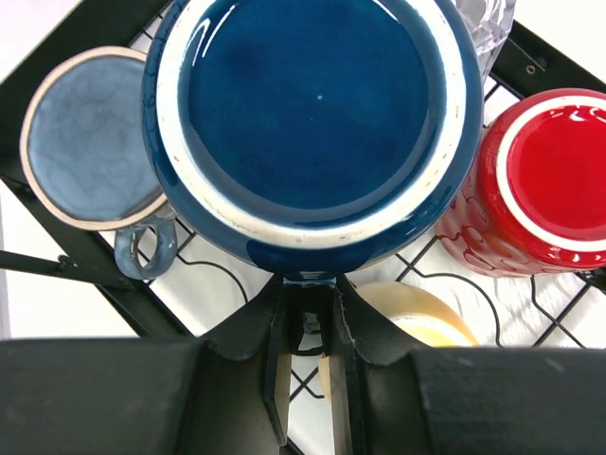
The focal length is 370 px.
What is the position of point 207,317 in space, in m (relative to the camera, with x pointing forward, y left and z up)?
(0.255, 0.069, -0.061)

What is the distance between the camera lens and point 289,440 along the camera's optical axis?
0.240 metres

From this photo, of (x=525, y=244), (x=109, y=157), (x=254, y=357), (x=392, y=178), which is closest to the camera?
(x=254, y=357)

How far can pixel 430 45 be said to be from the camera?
80mm

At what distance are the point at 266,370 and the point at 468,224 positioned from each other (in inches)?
6.19

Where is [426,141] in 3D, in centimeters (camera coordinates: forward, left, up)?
(8.0, -2.6, 1.9)

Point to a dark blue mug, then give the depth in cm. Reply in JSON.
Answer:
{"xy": [318, 124], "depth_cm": 8.6}

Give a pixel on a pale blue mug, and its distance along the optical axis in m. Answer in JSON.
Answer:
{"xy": [89, 137], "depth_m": 0.187}

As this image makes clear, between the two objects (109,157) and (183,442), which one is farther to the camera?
(109,157)

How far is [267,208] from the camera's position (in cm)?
8.3

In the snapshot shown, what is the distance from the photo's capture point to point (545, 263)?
15.9 centimetres

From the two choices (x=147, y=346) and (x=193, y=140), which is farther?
(x=193, y=140)

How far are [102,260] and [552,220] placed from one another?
0.252 metres

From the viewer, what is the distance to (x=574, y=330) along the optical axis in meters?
0.240

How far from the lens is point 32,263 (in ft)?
0.561

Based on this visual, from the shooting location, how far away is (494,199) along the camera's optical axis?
16.2cm

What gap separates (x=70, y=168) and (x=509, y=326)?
27.2 centimetres

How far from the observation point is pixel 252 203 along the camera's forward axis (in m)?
0.083

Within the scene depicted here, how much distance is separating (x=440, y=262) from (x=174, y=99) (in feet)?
0.675
